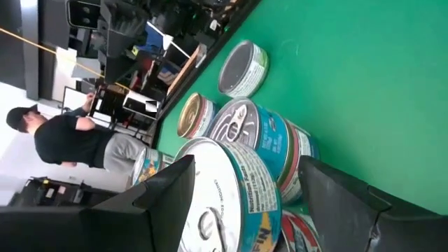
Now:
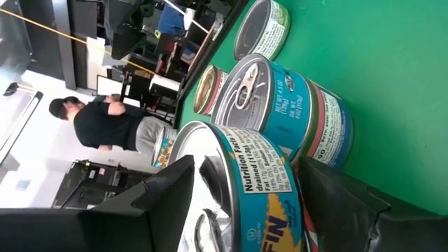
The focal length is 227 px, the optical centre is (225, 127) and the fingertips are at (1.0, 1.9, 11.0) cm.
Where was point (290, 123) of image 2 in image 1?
[273, 157]
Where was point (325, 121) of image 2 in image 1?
[298, 155]
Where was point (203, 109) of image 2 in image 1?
[187, 133]
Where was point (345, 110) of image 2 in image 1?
[313, 145]
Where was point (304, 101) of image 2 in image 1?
[283, 139]
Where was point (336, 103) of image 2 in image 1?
[307, 139]
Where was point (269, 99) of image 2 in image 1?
[257, 137]
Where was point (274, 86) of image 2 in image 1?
[261, 127]
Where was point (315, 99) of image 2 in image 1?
[291, 137]
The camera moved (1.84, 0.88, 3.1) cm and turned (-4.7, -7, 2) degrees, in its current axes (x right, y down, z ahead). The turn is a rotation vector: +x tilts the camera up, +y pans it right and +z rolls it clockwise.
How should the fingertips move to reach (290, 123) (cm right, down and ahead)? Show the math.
Match in image 1: (273, 157)
Lens distortion: small
With the camera's turn undone = (273, 157) rotated by (4.7, 7, -2) degrees = (303, 137)
Shift in y = 137 − 123 = 14 px
Pixels from centre = 137 − 127 = 10 px
Depth = (focal length × move down − pixels from centre × move ahead) ÷ shift = (227 × 0.88 − 10 × 3.1) ÷ 14 = (199.76 − 31) ÷ 14 = 168.76 ÷ 14 = 12.1 cm
Right of the camera = (x − centre x) × depth ÷ focal length = (290 − 225) × 12.1 ÷ 227 = 3.5 cm
Down from the camera = (y − centre y) × depth ÷ focal length = (123 − 127) × 12.1 ÷ 227 = -0.2 cm
Offset = (right, down, depth) − fingertips = (3.5, -0.2, 12.1) − (1.0, 1.9, 11.0) = (2.5, -2.1, 1.1) cm
Between the fingers? no
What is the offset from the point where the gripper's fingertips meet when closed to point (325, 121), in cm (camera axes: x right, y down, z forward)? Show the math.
Match in image 1: (298, 155)
Lens distortion: small
With the camera's turn undone = (298, 155) rotated by (4.7, 7, -2) degrees = (330, 134)
Shift in y = 134 − 121 = 13 px
Pixels from centre = 134 − 127 = 7 px
Depth = (focal length × move down − pixels from centre × move ahead) ÷ shift = (227 × 0.88 − 7 × 3.1) ÷ 13 = (199.76 − 21.7) ÷ 13 = 178.06 ÷ 13 = 13.7 cm
Right of the camera = (x − centre x) × depth ÷ focal length = (325 − 225) × 13.7 ÷ 227 = 6.0 cm
Down from the camera = (y − centre y) × depth ÷ focal length = (121 − 127) × 13.7 ÷ 227 = -0.4 cm
Offset = (right, down, depth) − fingertips = (6.0, -0.4, 13.7) − (1.0, 1.9, 11.0) = (5.0, -2.3, 2.7) cm
Between the fingers? no
